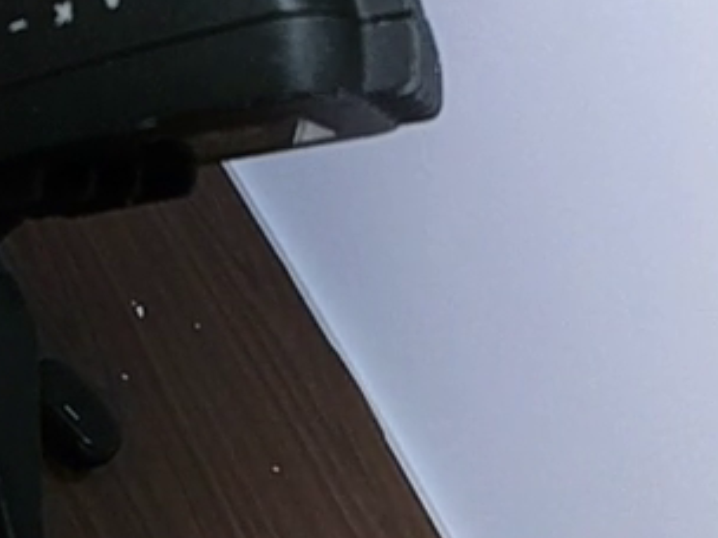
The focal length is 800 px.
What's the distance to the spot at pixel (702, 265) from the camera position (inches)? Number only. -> 21.3
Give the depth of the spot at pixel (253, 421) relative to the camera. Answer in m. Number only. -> 0.530
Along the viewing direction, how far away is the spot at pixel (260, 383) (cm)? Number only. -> 55.8
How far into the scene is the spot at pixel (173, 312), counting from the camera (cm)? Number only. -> 53.0
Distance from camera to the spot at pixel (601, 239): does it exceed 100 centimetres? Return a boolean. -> false
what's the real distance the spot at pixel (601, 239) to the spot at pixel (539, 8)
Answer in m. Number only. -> 0.175
